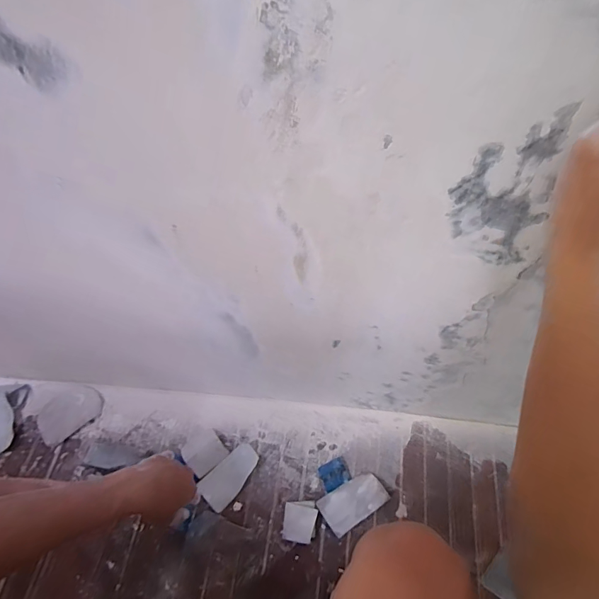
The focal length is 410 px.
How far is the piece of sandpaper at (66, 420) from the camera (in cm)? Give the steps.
Edge pixels: (41, 437), (101, 394)
True size ≈ 12.3 cm
Size in the image = √((101 - 41)² + (437 - 394)²) = 74 px
Distance = focal length × true size / size in the image = 410 × 12.3 / 74 = 68.1 cm
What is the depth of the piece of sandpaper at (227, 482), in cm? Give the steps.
Edge pixels: (205, 500), (256, 453)
True size ≈ 11.3 cm
Size in the image = √((256 - 205)² + (500 - 453)²) = 69 px
Distance = focal length × true size / size in the image = 410 × 11.3 / 69 = 67.1 cm
